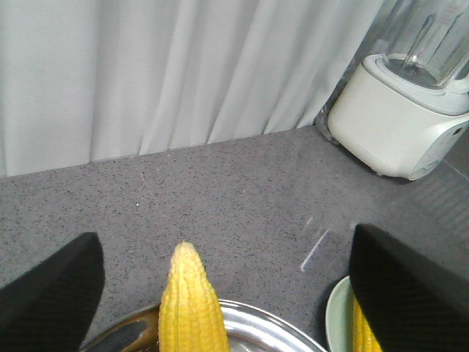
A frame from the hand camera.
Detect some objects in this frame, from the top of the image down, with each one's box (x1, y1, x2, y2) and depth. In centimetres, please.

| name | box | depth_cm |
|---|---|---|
| white curtain | [0, 0, 383, 175] | 41.3 |
| white blender | [328, 0, 469, 180] | 60.8 |
| yellow corn cob | [158, 242, 230, 352] | 22.4 |
| light green plate | [325, 276, 354, 352] | 42.9 |
| yellow corn cob | [353, 298, 382, 352] | 38.2 |
| silver metal bowl | [80, 300, 326, 352] | 27.1 |

